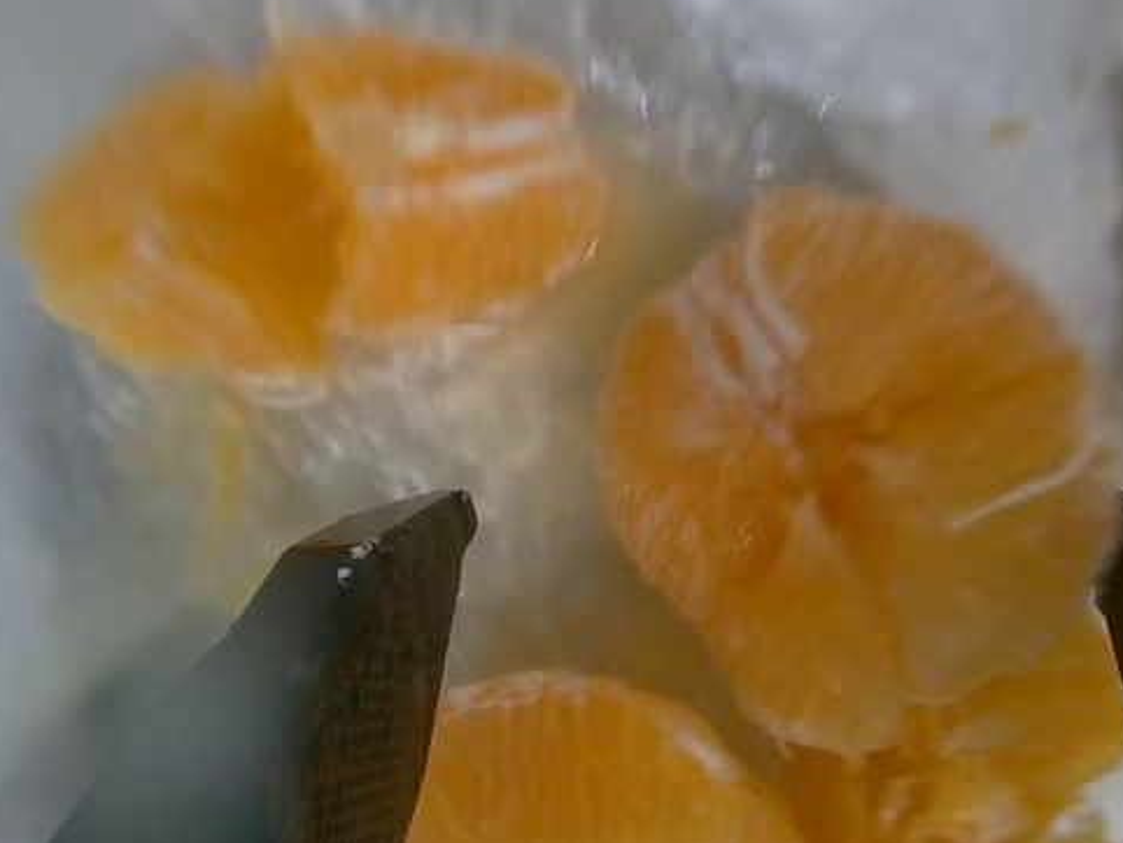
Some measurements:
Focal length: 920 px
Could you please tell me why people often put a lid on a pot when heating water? A lid keeps heat in, so the water boils faster.
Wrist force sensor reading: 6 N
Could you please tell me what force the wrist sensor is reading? 6 N
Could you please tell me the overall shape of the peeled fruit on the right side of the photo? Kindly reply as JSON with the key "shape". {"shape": "round"}
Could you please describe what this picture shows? A dark gripper finger reaches in among pieces of peeled orange citrus fruit on a pale, shiny, translucent-looking surface.
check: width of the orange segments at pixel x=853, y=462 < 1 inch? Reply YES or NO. NO
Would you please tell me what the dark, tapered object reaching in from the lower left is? It appears to be a finger of the gripper.
